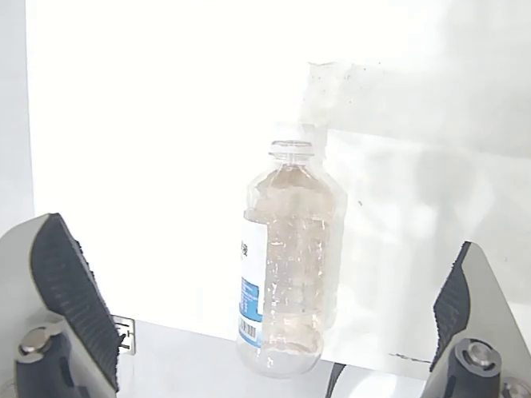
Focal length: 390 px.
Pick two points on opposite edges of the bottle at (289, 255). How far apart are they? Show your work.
True span ≈ 5.9 cm
Edges: (241, 252), (329, 258)
Apparent span = √((329 − 241)² + (258 − 252)²) = 88 px
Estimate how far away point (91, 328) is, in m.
0.107
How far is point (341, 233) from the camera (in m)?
0.302
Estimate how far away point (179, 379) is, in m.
1.063
